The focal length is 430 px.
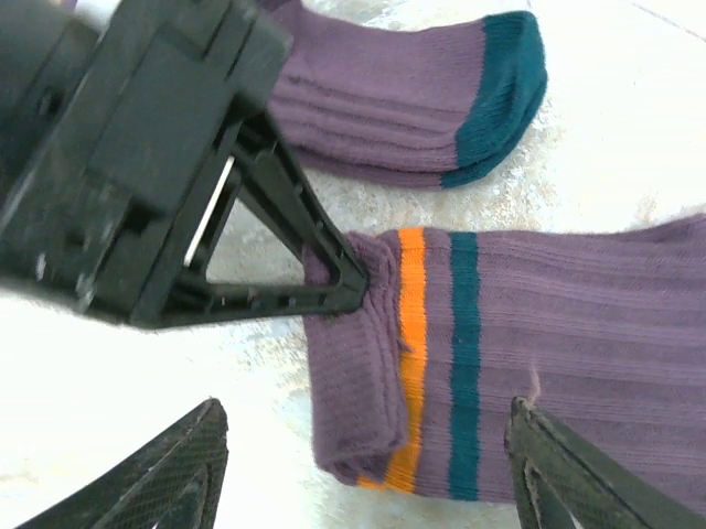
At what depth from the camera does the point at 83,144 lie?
60 millimetres

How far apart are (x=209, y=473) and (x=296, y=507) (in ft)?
0.24

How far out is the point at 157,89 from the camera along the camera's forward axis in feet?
0.22

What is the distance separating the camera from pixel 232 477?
0.496 feet

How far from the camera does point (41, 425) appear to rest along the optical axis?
0.553ft

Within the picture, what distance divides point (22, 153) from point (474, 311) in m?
0.13

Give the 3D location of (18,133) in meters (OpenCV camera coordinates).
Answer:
(-0.057, -0.022, 0.071)

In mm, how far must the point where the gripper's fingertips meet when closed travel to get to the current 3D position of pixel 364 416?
41

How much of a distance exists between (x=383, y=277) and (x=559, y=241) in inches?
2.58

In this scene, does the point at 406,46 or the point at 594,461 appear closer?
the point at 594,461

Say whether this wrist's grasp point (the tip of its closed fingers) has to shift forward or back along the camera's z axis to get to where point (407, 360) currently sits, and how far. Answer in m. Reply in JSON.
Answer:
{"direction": "forward", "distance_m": 0.052}

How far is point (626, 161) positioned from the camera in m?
0.17

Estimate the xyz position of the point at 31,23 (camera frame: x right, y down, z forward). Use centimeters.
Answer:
(-5.5, -4.1, 7.2)

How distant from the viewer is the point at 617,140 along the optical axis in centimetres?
17.6

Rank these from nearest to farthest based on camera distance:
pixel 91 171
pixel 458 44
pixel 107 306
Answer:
pixel 91 171, pixel 107 306, pixel 458 44

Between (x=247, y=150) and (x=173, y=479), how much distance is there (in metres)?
0.07

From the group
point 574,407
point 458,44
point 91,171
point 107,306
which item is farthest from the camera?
point 458,44

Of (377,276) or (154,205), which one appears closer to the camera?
(154,205)

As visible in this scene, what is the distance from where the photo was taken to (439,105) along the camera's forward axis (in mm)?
182

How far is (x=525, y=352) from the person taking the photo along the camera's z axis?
0.468ft

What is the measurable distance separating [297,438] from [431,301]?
0.223 ft

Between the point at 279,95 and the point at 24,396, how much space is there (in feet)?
0.54

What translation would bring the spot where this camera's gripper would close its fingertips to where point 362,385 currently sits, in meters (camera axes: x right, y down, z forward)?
(0.000, 0.004, 0.043)

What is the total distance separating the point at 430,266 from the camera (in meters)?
0.15

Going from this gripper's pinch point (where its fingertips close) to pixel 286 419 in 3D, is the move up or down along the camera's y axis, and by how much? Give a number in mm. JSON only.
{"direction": "down", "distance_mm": 21}

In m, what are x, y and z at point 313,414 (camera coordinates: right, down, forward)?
(-0.014, 0.049, 0.141)

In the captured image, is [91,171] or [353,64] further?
[353,64]
